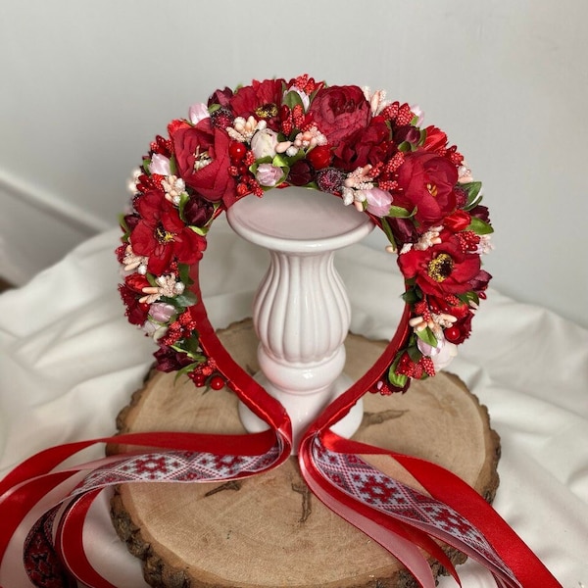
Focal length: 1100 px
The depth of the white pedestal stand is 69.5 cm.
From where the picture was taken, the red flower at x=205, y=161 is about 63.7 cm away.
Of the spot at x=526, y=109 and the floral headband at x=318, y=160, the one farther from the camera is the spot at x=526, y=109.
